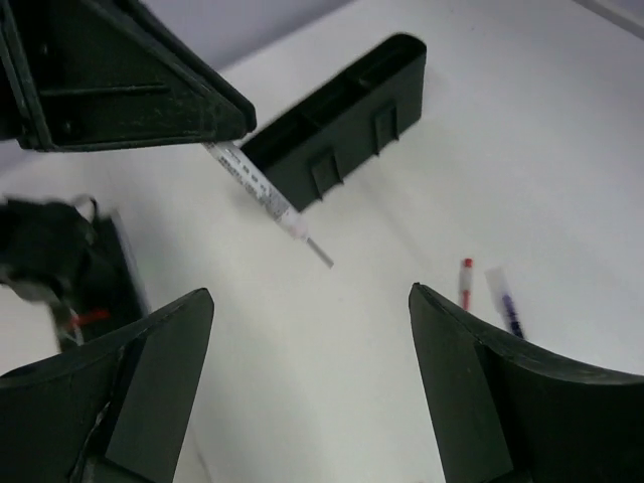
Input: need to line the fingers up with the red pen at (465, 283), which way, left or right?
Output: Confirmed: right.
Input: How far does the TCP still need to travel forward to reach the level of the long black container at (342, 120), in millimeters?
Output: About 273 mm, forward only.
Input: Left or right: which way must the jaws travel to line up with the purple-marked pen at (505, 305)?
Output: Right, as far as I can tell.
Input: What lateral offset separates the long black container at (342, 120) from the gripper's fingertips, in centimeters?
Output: Just about 2.5 cm to the right.
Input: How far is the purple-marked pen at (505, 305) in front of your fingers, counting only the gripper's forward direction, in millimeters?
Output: About 118 mm along the axis.
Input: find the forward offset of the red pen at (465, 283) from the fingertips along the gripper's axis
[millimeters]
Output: Looks like 144 mm.
